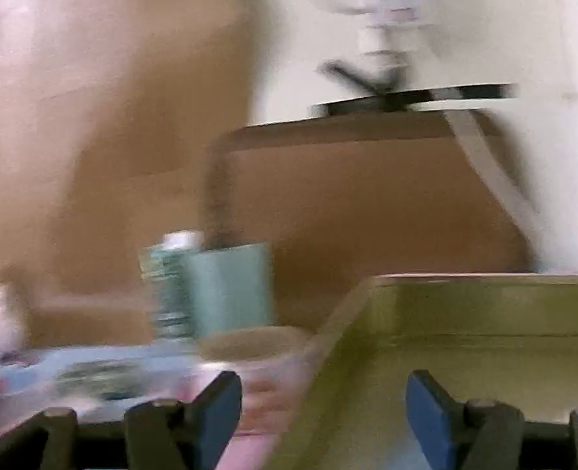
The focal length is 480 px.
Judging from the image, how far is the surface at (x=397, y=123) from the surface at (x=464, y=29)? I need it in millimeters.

156 millimeters

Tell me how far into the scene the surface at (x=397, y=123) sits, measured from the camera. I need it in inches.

20.9 inches

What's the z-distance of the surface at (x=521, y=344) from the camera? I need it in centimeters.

38.6 centimeters

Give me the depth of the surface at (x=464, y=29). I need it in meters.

0.532 meters

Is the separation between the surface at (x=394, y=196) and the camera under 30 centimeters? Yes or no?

no

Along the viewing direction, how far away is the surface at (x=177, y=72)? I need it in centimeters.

54.0 centimeters

